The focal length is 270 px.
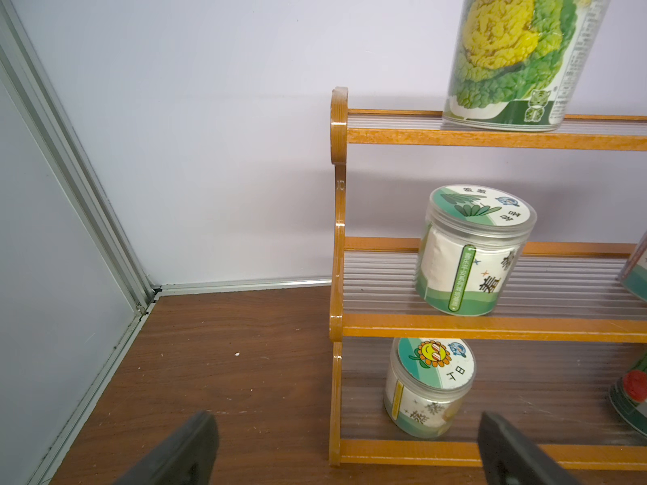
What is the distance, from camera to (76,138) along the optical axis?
0.430 metres

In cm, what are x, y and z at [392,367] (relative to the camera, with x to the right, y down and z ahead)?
(7.1, 12.0, 26.6)

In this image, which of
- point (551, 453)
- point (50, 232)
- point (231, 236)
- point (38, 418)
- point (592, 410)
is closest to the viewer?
point (551, 453)

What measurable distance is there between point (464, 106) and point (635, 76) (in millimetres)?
432

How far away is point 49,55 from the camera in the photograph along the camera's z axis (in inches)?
14.86

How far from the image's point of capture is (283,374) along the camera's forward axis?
0.369 metres

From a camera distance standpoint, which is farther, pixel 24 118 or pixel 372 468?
pixel 24 118

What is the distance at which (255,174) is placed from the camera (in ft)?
1.493

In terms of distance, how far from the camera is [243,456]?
0.288 meters

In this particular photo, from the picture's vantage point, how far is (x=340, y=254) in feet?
0.833

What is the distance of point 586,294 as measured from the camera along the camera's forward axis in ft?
0.826

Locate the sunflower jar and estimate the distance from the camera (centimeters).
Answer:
(430, 386), 23.5 centimeters

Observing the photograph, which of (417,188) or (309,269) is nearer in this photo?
(417,188)

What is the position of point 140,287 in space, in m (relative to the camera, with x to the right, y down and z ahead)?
(-0.341, 0.081, 0.535)

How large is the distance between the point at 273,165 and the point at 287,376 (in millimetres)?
296

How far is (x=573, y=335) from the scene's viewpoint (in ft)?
0.679

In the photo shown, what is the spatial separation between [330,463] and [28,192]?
0.472m

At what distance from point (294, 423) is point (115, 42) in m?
0.484
